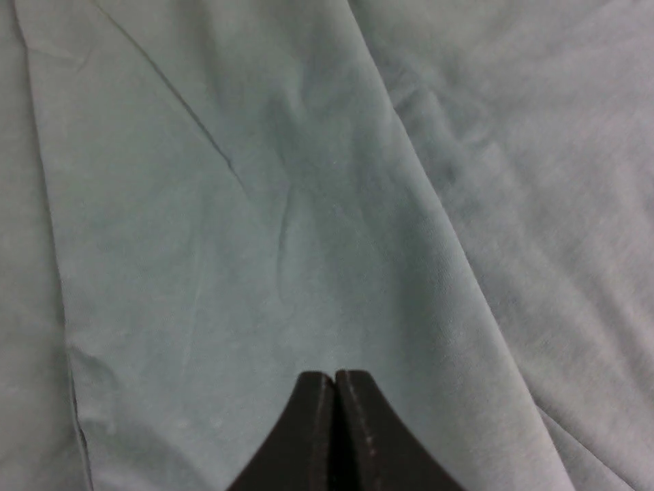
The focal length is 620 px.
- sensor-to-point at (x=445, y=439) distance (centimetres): 22
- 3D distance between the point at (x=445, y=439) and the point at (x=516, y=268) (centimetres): 7
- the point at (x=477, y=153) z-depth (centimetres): 25
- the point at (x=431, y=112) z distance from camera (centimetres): 26
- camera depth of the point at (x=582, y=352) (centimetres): 23
